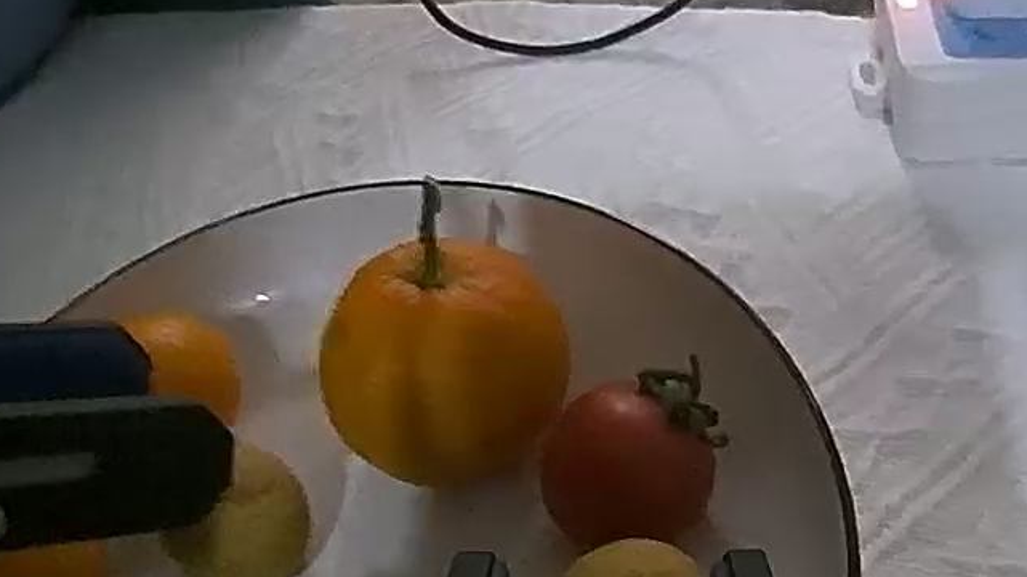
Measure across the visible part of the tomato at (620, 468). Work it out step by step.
Actual size ≈ 3.0 cm
Edge pixels: (542, 492), (726, 437)
Size in the image = √((726 - 542)² + (492 - 437)²) = 192 px
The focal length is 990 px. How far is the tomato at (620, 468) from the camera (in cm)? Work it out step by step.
Depth = focal length × actual size / size in the image = 990 × 3.0 / 192 = 15.5 cm
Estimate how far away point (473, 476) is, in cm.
16.4
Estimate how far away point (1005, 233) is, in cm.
20.4
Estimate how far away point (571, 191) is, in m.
0.239
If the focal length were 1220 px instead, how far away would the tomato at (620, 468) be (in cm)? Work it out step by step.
Depth = focal length × actual size / size in the image = 1220 × 3.0 / 192 = 19.1 cm
